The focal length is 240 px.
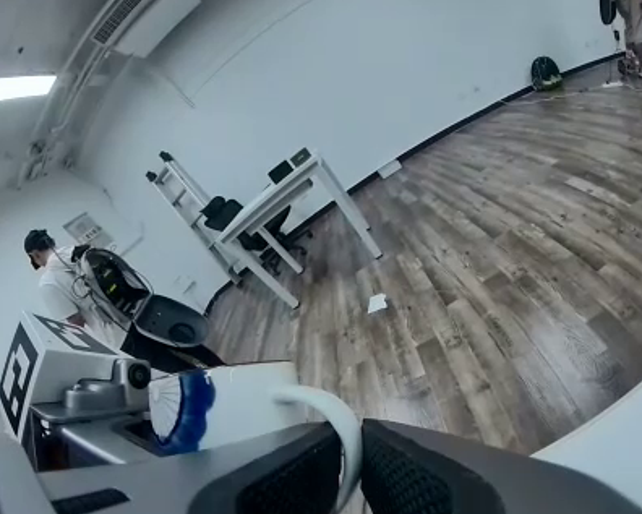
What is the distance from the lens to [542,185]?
1.10m

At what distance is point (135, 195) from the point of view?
10.413ft

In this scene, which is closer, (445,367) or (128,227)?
(445,367)

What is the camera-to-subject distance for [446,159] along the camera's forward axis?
2.15 meters

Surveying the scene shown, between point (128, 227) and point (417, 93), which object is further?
point (128, 227)

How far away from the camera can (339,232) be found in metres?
2.43

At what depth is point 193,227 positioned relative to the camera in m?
3.27

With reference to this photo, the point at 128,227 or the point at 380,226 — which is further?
the point at 128,227

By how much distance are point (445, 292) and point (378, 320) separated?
0.36 meters

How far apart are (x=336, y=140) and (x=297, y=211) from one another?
1.03 metres

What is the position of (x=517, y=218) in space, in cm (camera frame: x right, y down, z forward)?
(102.1, -24.6, 106.3)

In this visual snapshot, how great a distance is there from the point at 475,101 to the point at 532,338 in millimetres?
3136

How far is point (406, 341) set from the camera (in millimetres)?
988

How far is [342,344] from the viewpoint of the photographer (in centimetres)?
123.5

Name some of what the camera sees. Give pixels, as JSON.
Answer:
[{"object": "person", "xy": [49, 271]}]

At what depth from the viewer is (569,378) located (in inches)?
17.83

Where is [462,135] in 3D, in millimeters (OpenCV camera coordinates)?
(1529, -1424, 2404)

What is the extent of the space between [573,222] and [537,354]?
71.2 cm
